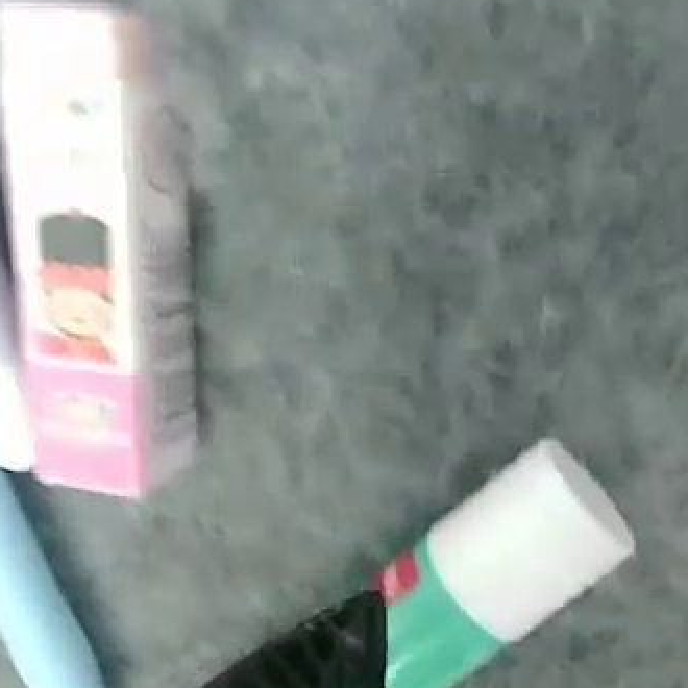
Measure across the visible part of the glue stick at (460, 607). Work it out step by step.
True size ≈ 1.9 cm
Endpoints: (415, 546), (495, 653)
Size in the image = √((495 - 415)² + (653 - 546)²) = 134 px
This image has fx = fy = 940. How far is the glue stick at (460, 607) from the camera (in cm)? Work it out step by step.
Distance from the camera = focal length × true size / size in the image = 940 × 1.9 / 134 = 13.3 cm
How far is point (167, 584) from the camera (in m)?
0.148
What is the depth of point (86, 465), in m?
0.127
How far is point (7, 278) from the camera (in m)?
0.126
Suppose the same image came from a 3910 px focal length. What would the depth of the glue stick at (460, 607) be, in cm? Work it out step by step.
Distance from the camera = focal length × true size / size in the image = 3910 × 1.9 / 134 = 55.4 cm
